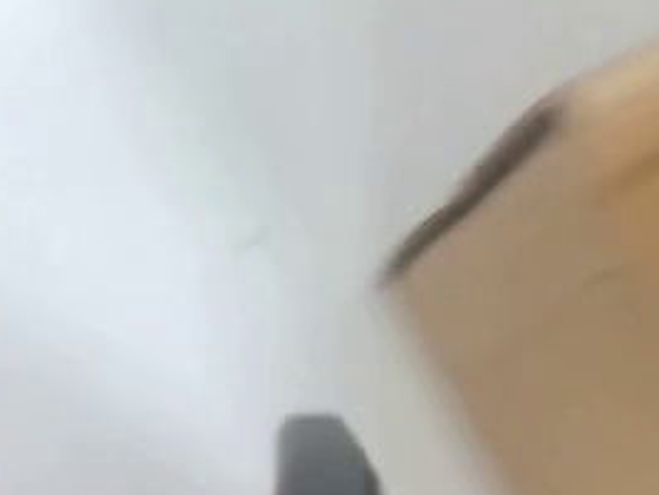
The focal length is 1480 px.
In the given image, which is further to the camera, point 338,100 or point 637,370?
point 338,100

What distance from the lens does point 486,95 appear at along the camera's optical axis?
1.534 ft

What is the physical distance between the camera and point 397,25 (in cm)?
46.8

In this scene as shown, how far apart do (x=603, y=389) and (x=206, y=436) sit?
0.118 m

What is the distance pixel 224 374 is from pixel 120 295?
0.037m

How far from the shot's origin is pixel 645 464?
0.346 meters

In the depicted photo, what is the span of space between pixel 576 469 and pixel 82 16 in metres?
0.195

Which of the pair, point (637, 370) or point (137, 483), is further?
point (137, 483)

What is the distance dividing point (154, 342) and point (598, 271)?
5.64 inches

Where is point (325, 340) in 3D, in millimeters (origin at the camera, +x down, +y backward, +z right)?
(27, -432, -1)

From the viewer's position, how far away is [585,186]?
31.4 cm

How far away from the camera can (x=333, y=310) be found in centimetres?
43.5

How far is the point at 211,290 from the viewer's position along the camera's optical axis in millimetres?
428

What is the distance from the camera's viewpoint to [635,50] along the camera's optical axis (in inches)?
19.04

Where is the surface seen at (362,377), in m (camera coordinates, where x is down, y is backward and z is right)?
(0.037, -0.431, 0.009)

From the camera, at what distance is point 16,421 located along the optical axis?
15.88 inches

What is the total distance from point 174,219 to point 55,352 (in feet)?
0.175

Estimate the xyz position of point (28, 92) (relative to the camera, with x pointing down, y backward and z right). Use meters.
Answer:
(-0.046, -0.434, -0.089)

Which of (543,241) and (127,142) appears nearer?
(543,241)

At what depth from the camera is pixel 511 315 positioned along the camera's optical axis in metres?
0.370

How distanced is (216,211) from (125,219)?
2.7cm
